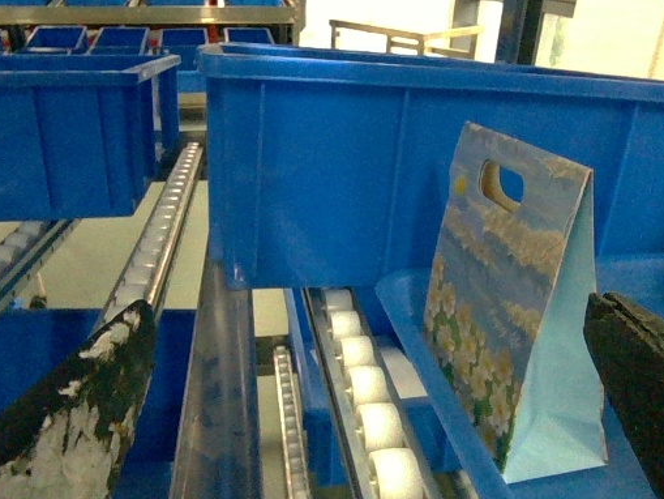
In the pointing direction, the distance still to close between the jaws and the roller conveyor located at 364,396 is 14.0 centimetres.
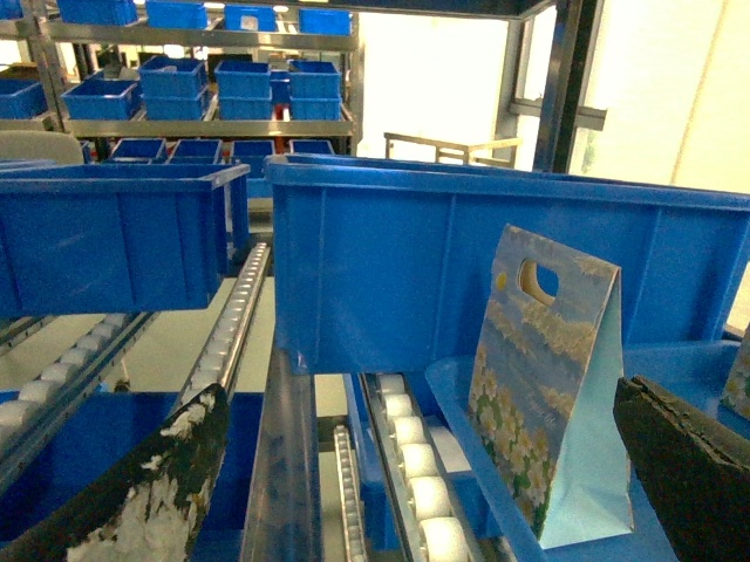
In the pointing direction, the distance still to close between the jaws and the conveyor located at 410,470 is 14.1 centimetres.
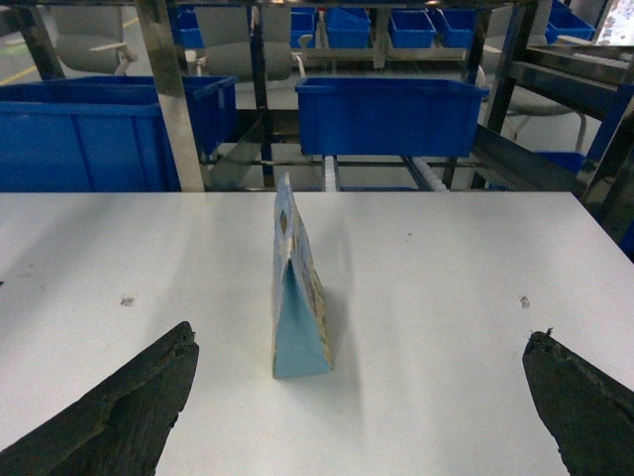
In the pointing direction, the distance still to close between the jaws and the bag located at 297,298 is 17.5 centimetres.
